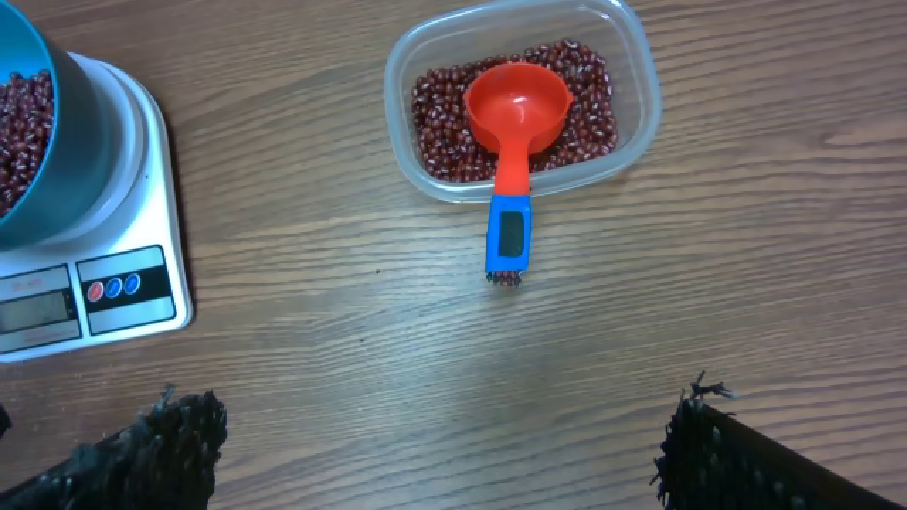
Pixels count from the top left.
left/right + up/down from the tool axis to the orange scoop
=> 45 mm right, then 37 mm up
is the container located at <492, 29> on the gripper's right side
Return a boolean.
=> true
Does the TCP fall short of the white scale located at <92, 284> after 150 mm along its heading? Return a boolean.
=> true
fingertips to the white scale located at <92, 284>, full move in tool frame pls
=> 262 mm left, then 88 mm down, then 220 mm forward
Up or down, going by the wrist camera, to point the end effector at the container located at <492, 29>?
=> up
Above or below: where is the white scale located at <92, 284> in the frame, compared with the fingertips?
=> above
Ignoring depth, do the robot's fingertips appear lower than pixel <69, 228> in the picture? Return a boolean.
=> true
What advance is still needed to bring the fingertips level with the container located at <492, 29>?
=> approximately 252 mm
